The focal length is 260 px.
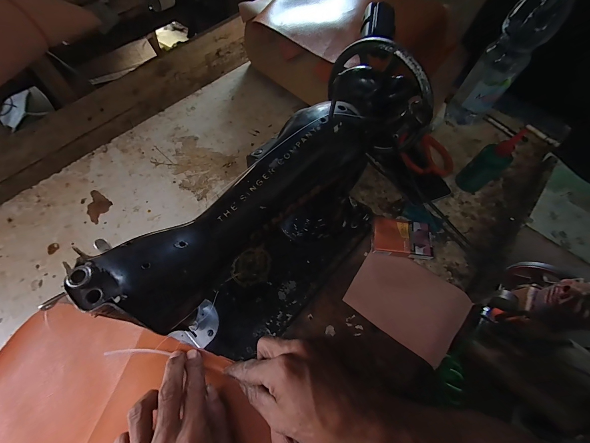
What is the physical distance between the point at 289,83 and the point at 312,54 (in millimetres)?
68

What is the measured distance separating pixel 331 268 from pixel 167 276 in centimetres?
23.5

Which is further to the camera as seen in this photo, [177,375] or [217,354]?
[217,354]

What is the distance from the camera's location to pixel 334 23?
417mm

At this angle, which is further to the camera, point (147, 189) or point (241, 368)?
point (147, 189)

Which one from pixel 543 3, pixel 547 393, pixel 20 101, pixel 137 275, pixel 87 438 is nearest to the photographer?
pixel 137 275

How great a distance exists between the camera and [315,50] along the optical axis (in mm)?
405

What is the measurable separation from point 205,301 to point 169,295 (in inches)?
6.36

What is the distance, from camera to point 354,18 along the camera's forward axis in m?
0.433

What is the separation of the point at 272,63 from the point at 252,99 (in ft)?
0.252

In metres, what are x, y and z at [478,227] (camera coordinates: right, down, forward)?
(0.289, 0.010, 0.403)

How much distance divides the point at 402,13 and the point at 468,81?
0.280 m

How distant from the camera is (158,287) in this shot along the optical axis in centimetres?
17.8

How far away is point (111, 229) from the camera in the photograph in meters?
0.373

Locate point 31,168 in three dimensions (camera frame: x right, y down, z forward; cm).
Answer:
(-48.1, -9.7, 46.6)

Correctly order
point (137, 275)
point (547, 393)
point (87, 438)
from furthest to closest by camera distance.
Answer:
point (547, 393) → point (87, 438) → point (137, 275)

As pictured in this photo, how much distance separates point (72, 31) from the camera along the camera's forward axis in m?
0.378

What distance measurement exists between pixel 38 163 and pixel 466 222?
75.5cm

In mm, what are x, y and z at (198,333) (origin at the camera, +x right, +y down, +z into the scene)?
(-121, 140, 319)

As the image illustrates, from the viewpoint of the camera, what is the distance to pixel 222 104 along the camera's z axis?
0.498 metres

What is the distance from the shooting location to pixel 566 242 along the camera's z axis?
0.842 metres

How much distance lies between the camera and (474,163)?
15.67 inches

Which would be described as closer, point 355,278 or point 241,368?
point 241,368
